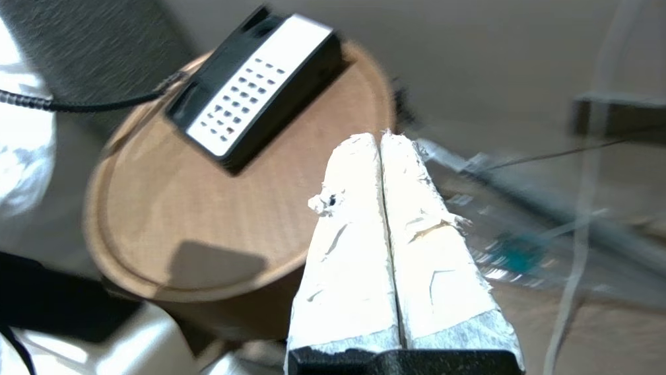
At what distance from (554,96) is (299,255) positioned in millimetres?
468

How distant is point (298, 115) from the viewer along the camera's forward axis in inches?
20.14

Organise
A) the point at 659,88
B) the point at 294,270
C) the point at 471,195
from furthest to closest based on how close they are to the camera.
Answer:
the point at 471,195 → the point at 659,88 → the point at 294,270

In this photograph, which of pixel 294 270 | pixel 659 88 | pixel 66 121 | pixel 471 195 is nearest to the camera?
pixel 294 270

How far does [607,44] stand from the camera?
1.690ft

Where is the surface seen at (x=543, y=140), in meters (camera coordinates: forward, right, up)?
(0.718, 0.362, 0.081)

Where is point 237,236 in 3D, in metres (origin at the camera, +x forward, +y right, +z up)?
(0.448, -0.100, -0.052)

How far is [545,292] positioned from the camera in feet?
2.829

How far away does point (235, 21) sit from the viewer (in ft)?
2.424

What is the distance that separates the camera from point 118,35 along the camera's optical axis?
72.6 centimetres

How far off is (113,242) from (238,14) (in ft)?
1.409

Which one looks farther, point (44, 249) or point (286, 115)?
point (44, 249)

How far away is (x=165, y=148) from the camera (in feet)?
1.832

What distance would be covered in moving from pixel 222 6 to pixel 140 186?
14.00 inches

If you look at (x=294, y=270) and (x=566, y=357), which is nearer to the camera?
(x=294, y=270)

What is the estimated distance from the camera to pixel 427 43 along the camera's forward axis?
0.626 meters

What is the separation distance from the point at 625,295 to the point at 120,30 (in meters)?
1.036

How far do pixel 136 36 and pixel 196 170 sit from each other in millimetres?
393

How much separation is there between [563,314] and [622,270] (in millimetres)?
146

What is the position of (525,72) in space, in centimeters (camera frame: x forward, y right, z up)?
(60.4, 27.9, 16.7)

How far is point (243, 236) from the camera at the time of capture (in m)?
0.445

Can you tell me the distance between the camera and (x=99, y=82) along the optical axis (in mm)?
716

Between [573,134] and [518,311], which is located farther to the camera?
[518,311]
